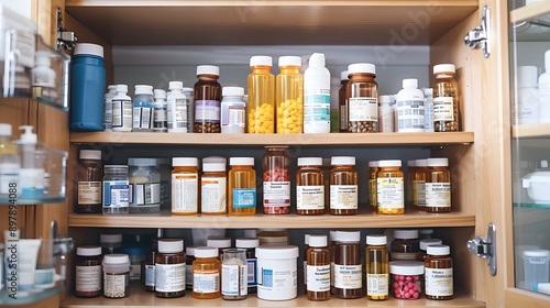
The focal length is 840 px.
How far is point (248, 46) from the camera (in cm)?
168.6
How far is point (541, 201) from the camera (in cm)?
135.9
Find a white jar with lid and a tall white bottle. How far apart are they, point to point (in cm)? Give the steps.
White jar with lid: at (277, 272), depth ≈ 145.7 cm
Tall white bottle: at (317, 96), depth ≈ 147.0 cm
Difference across the image ≈ 31.4 cm
Depth difference = 147.0 - 145.7 = 1.3 cm
Total distance = √(difference across the image² + depth difference²) = √(31.4² + 1.3²) = 31.4 cm
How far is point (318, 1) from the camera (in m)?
1.437
